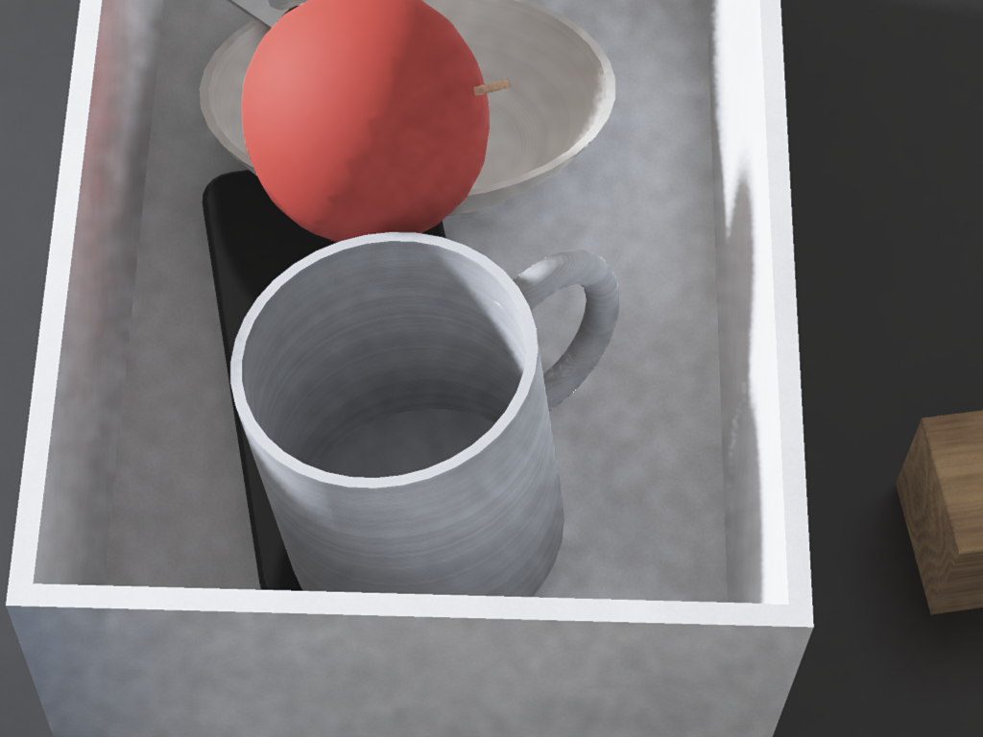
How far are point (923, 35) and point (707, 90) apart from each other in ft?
0.268

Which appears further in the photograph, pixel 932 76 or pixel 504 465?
pixel 932 76

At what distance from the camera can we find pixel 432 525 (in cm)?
64.5

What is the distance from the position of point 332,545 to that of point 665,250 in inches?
7.35

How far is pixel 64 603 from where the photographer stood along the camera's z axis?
597mm

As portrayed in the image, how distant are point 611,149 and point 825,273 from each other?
83 mm

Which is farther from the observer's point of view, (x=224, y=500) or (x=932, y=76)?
(x=932, y=76)

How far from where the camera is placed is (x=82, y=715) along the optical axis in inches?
26.05

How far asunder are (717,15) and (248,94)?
0.647 ft

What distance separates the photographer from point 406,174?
664mm

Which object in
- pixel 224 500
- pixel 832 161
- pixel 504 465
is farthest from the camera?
pixel 832 161

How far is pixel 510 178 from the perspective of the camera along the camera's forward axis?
77.2 centimetres

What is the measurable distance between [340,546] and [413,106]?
12.2 centimetres

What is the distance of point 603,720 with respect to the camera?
2.160ft

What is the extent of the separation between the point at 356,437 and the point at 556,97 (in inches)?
5.48

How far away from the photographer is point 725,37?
0.781 metres

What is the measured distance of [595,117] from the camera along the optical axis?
0.764 meters

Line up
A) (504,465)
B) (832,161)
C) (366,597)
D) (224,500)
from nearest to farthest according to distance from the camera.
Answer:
(366,597), (504,465), (224,500), (832,161)

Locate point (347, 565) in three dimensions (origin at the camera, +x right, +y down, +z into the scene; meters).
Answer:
(-0.040, 0.054, 0.666)

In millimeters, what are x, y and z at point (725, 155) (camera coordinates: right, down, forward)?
(75, -68, 771)

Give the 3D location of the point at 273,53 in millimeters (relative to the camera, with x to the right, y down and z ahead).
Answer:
(-61, -88, 670)

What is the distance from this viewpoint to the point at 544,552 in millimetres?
698
